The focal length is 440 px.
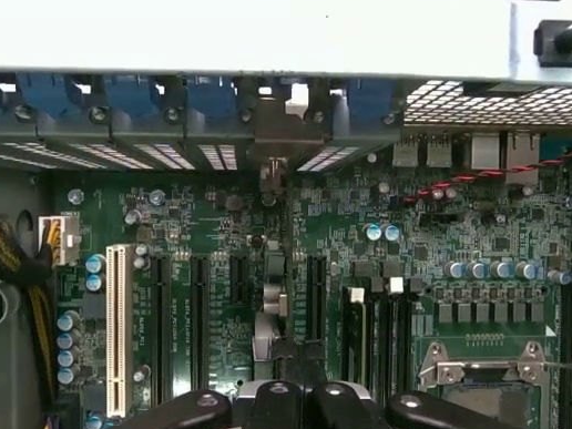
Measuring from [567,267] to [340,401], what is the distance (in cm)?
20.6

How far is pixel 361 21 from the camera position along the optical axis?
3.29 inches

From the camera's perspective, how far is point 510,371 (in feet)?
0.80

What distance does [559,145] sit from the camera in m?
0.24

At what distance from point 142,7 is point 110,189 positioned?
6.37 inches

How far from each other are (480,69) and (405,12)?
1.9cm

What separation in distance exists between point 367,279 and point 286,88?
0.14 meters

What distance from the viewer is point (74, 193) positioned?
0.22 metres

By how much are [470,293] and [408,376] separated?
5.7 centimetres

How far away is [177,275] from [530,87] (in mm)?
182

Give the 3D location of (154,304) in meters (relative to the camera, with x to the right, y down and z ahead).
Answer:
(-0.068, 0.047, 0.224)

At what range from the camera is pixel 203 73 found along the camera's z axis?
0.08 m

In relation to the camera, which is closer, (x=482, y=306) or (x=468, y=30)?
(x=468, y=30)

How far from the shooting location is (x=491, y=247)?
244mm

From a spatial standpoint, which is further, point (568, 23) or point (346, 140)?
point (346, 140)

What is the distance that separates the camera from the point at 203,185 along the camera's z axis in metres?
0.23

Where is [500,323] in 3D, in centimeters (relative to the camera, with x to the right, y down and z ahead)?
(11.9, 6.0, 24.5)

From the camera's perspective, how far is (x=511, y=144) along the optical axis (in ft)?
0.70

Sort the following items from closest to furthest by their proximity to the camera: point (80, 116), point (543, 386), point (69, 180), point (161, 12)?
point (161, 12)
point (80, 116)
point (69, 180)
point (543, 386)

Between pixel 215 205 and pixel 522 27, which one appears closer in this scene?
pixel 522 27

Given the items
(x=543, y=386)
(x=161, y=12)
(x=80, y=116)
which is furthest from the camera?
(x=543, y=386)

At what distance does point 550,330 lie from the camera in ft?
0.81

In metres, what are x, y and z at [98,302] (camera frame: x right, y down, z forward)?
(-0.096, 0.045, 0.219)
